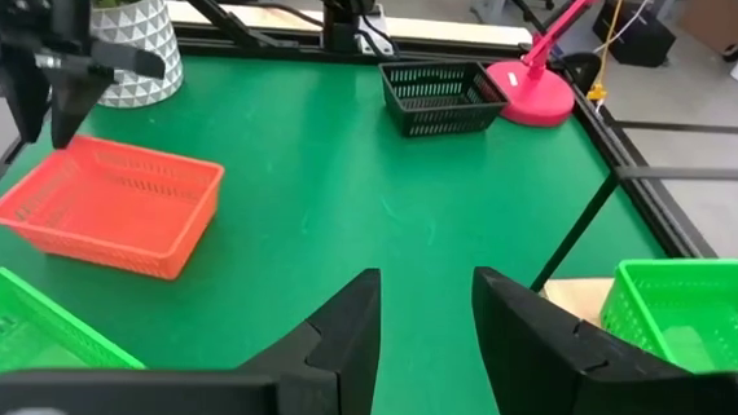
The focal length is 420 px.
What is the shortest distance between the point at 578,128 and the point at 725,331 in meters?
0.352

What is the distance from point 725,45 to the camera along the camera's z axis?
9.099 feet

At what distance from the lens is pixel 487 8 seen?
2773 mm

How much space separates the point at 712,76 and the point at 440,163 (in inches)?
120.72

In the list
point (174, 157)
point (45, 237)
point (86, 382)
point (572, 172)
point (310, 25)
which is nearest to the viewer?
point (86, 382)

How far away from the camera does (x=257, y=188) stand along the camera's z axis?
0.466 metres

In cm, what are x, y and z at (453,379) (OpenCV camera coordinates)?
(7.0, 14.3, 34.3)

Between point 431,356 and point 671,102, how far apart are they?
8.788ft

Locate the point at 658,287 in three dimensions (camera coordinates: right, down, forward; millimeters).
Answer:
(225, 62, 315)

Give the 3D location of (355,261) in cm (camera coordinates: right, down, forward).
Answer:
(-1.3, 5.4, 41.4)

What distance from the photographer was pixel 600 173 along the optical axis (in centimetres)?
54.6

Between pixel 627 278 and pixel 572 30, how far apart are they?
9.823 feet

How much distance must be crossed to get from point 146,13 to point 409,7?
8.535 ft

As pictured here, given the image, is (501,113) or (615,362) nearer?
(615,362)

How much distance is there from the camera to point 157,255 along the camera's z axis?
0.342 m

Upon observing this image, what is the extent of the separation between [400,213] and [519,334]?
15.25 inches

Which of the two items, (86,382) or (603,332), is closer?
(86,382)

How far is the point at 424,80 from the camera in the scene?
0.608m

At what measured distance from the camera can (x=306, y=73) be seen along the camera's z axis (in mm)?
633

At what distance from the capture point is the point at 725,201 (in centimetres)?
180.6

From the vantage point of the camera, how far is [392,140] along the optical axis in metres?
0.547

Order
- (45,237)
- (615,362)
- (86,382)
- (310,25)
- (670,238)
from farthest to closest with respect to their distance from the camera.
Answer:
(310,25) → (670,238) → (45,237) → (615,362) → (86,382)

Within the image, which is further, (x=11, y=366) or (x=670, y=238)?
(x=670, y=238)
